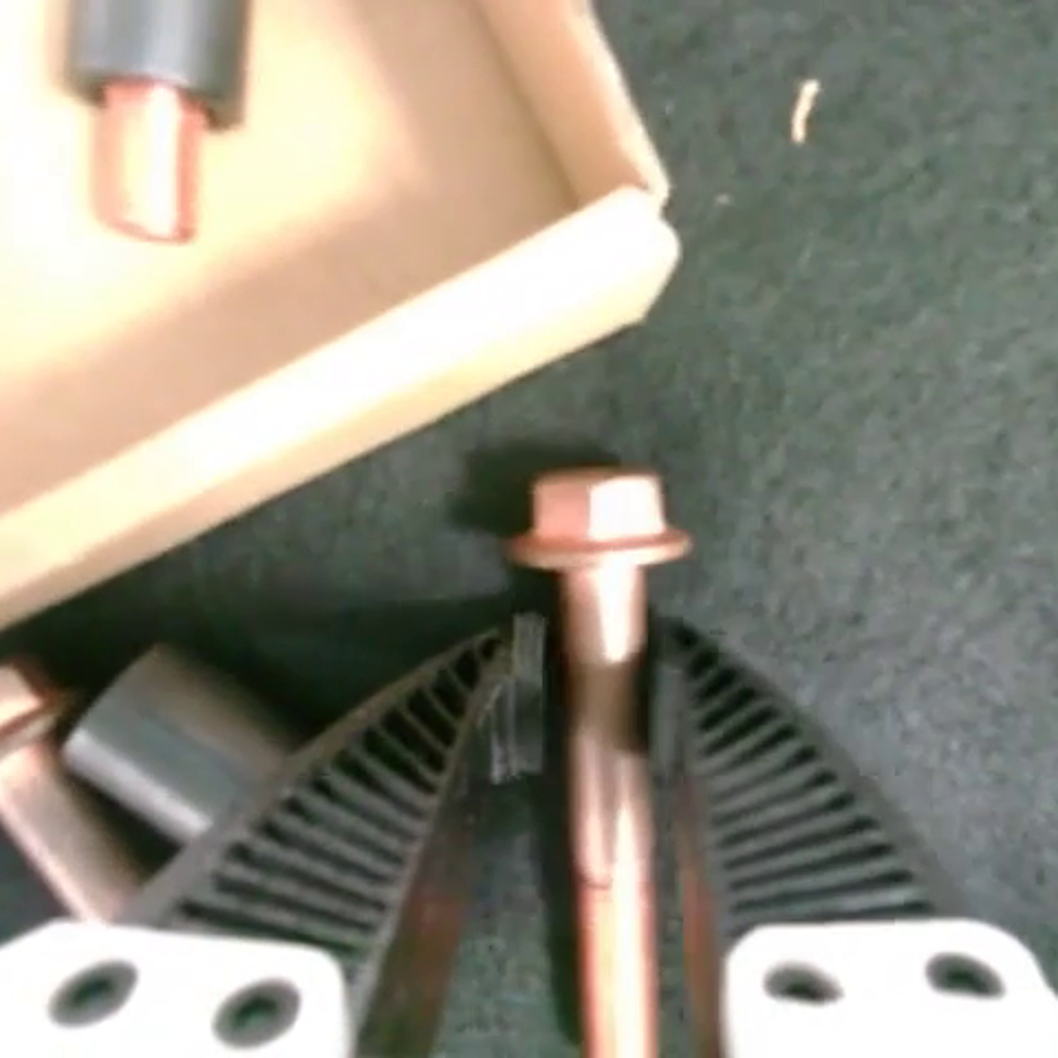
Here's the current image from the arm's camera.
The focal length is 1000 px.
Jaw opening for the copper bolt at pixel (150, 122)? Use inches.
0.4 inches

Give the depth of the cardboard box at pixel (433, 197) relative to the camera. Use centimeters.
11.6 centimeters

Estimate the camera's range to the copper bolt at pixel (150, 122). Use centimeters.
10.6 centimeters

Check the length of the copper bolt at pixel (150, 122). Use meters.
0.016 meters

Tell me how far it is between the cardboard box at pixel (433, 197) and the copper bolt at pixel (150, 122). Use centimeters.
3.0 centimeters

